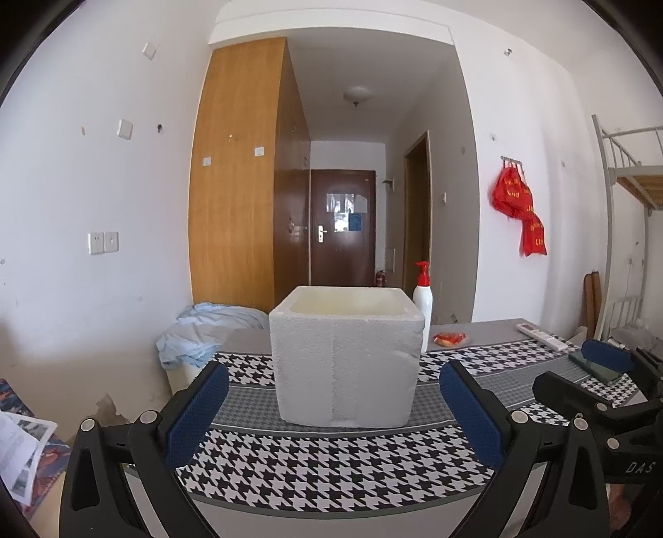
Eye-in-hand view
The breadth of the white foam box @ (346, 358) is about 18cm.
The distance between the lens and the houndstooth-clothed table @ (332, 459) is 25cm.
The distance of the houndstooth-clothed table @ (332, 459) from the white foam box @ (346, 358) is about 13cm.
